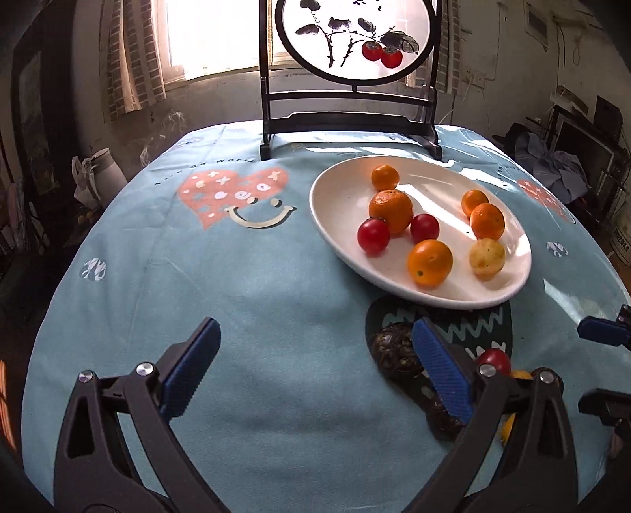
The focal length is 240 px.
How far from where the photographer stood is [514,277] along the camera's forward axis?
0.17 meters

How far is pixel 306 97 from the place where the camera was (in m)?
0.40

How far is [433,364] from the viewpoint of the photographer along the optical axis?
8.7 cm

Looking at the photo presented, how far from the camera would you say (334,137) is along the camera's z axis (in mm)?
468

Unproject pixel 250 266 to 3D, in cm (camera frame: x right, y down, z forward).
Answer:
(-5.9, 1.5, 21.3)

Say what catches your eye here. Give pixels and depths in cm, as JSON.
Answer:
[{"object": "dark chestnut", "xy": [394, 351], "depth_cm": 14.2}, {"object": "blue tablecloth", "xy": [237, 276], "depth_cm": 20.4}, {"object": "round painted screen", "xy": [351, 118], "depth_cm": 43.6}, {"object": "white oval plate", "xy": [339, 221], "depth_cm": 24.9}]

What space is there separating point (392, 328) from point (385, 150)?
0.36 metres

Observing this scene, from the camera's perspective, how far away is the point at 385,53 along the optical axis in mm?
331

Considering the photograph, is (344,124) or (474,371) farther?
(344,124)

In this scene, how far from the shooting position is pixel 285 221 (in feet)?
0.86

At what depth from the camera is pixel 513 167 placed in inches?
16.10

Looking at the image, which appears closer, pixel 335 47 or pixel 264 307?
pixel 264 307

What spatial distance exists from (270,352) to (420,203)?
0.25 meters

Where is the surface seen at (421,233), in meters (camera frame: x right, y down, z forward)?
(0.101, -0.016, 0.216)

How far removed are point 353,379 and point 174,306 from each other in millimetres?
153

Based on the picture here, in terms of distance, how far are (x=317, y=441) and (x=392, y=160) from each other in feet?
1.13

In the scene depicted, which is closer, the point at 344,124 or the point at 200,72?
the point at 344,124

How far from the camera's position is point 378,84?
0.38 metres
